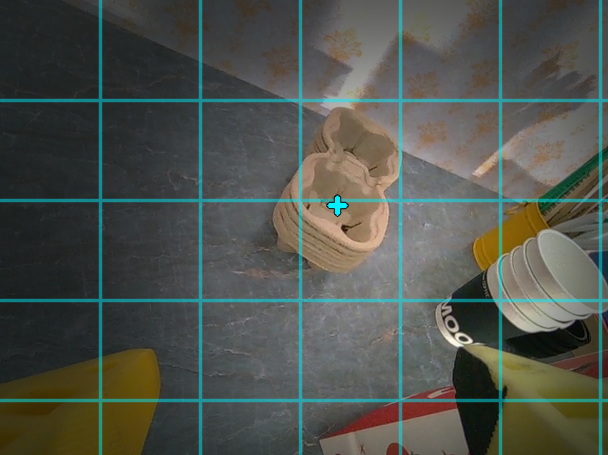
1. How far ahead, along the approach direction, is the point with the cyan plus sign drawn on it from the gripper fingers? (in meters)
0.320
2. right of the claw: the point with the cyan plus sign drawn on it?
Yes
